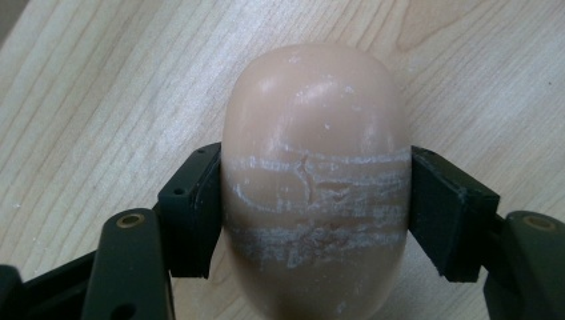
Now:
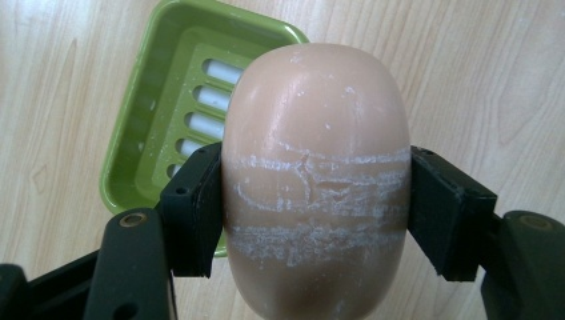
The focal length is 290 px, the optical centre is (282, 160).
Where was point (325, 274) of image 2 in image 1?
moved
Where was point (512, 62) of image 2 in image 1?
out of view
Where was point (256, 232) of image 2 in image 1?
moved
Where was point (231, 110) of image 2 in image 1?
moved
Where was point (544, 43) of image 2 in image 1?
out of view
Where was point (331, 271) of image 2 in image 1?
moved
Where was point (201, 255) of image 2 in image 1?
on the gripper
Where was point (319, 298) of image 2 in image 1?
moved
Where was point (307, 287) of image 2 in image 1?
moved
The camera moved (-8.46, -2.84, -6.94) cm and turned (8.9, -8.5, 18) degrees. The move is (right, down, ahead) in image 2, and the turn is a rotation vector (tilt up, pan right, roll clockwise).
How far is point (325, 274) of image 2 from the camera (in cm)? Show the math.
Match in image 1: it moved, so can't triangulate
Depth ≈ 7.0 cm
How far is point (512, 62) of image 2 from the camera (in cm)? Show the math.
Match in image 1: out of view, so can't triangulate
Depth ≈ 16.2 cm
